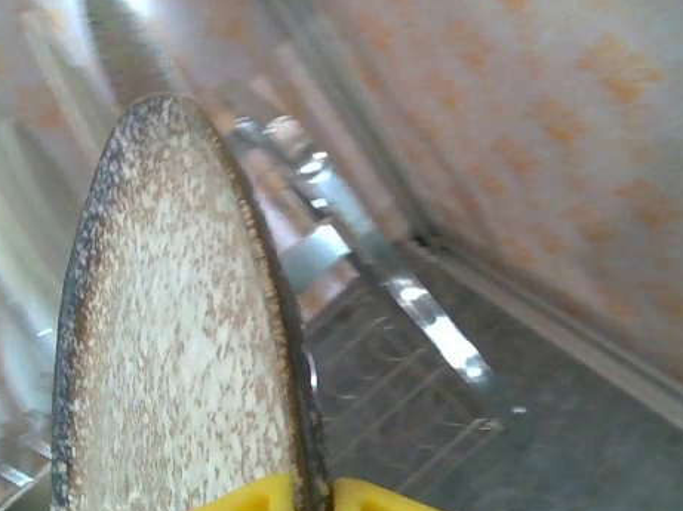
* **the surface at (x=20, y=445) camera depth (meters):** 0.412
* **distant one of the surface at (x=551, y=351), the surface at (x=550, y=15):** surface at (x=551, y=351)
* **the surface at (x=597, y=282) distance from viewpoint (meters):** 0.609
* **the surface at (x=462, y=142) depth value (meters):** 0.620
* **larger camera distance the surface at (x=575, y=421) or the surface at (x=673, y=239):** surface at (x=575, y=421)
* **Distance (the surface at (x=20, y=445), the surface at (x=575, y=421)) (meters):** 0.509
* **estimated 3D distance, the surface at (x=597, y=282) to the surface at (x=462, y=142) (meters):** 0.201
